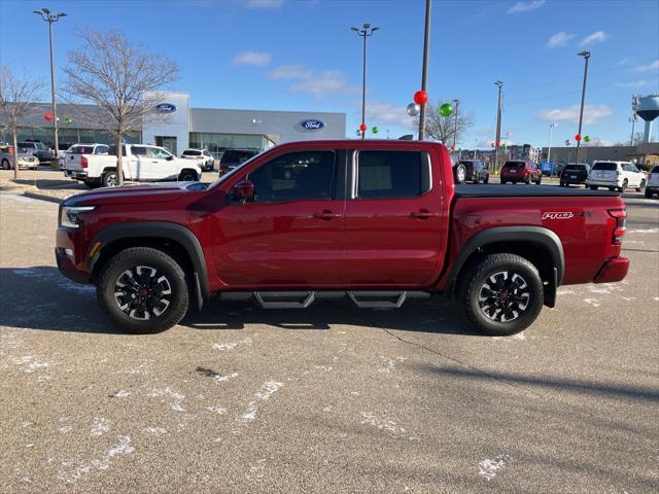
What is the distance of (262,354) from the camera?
14.3 ft

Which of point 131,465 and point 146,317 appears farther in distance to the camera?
point 146,317

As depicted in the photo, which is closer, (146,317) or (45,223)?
(146,317)

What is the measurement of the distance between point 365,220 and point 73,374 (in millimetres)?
2726

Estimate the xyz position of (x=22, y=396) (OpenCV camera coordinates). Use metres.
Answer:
(-2.15, 1.05, 3.47)

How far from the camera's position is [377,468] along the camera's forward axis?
2.78 m

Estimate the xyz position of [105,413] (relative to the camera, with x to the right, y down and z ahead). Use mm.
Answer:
(-1485, 1103, 3295)

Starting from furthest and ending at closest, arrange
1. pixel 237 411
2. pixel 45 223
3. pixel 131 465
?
pixel 45 223 > pixel 237 411 > pixel 131 465

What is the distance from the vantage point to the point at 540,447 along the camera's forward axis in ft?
9.98

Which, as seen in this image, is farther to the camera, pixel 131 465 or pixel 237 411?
pixel 237 411

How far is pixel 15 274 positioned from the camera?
6.86m

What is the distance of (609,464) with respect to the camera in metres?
2.87

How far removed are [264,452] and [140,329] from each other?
7.57 feet

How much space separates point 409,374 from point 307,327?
1.37 m

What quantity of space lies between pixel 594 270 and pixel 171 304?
13.5 feet

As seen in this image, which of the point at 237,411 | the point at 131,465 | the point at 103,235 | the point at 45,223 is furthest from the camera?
the point at 45,223

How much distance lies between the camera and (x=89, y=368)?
3.95 meters

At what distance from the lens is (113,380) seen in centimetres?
378

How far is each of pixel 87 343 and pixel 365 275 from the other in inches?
103

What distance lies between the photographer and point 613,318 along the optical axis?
567 centimetres

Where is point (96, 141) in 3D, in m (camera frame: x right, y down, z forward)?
(-27.47, -12.43, 58.53)

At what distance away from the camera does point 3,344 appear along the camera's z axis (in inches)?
173

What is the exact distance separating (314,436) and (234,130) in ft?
178
